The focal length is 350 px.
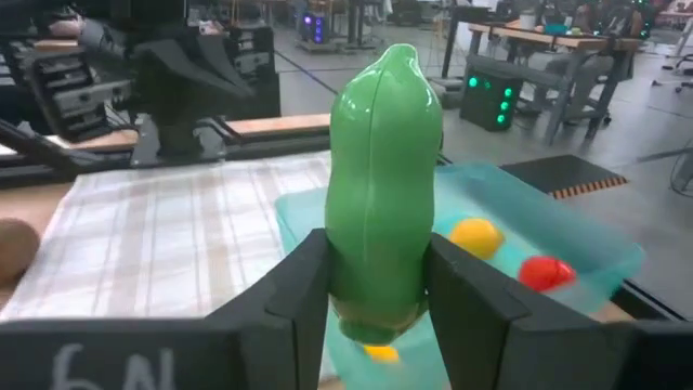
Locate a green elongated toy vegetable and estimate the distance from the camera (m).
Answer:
(381,185), 0.092 m

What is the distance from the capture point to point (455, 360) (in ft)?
0.279

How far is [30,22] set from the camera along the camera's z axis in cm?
143.2

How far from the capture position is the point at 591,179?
2.513 m

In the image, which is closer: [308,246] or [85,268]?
[308,246]

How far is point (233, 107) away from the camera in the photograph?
9.83 inches

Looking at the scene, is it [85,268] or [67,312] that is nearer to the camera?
[67,312]

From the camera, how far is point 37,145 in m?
0.440

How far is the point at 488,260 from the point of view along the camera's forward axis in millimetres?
361

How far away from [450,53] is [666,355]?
15.335 ft

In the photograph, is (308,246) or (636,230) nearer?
(308,246)

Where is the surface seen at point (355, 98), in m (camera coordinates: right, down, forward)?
(0.003, -0.025, 0.093)

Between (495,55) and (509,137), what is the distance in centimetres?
122.0

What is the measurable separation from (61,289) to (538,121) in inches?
160.79

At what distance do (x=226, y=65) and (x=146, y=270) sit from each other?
203 millimetres

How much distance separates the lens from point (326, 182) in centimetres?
49.1

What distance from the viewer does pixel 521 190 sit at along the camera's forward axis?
0.374 m

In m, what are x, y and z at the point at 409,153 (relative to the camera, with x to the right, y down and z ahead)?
(0.017, -0.010, 0.091)
